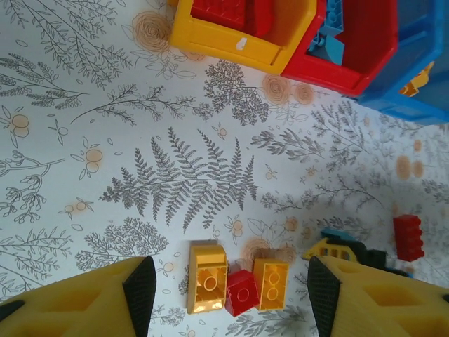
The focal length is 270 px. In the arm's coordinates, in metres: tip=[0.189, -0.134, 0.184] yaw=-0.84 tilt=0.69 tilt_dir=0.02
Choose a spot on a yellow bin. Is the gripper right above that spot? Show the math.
Yellow bin: pixel (269, 54)
Where the gripper would land: (140, 217)
Error right in the image ≈ 0.115 m
Error up in the image ≈ 0.156 m
Image right, in the arm's axes = (cos(yaw), sin(yaw)) = (cos(-0.84), sin(-0.84)) = (0.667, -0.745)
Image up, in the arm's axes = (-sin(yaw), cos(yaw)) = (0.745, 0.667)
Move = error right × image right + error up × image up = 0.115 × (0.667, -0.745) + 0.156 × (0.745, 0.667) = (0.193, 0.018) m
New position = tip + move = (0.189, -0.134) + (0.193, 0.018) = (0.382, -0.116) m
Length of the move = √(0.193² + 0.018²) = 0.194 m
Lined up (within 0.02 m)? 0.194 ≥ 0.02, so no
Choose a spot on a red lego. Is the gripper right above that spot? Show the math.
Red lego: pixel (407, 232)
Where the gripper would land: (140, 217)
Error right in the image ≈ 0.374 m
Error up in the image ≈ -0.046 m
Image right, in the arm's axes = (cos(yaw), sin(yaw)) = (cos(-0.84), sin(-0.84)) = (0.667, -0.745)
Image up, in the arm's axes = (-sin(yaw), cos(yaw)) = (0.745, 0.667)
Move = error right × image right + error up × image up = 0.374 × (0.667, -0.745) + (-0.046) × (0.745, 0.667) = (0.215, -0.309) m
New position = tip + move = (0.189, -0.134) + (0.215, -0.309) = (0.404, -0.443) m
Length of the move = √(0.215² + (-0.309)²) = 0.376 m
Lined up (within 0.02 m)? 0.376 ≥ 0.02, so no
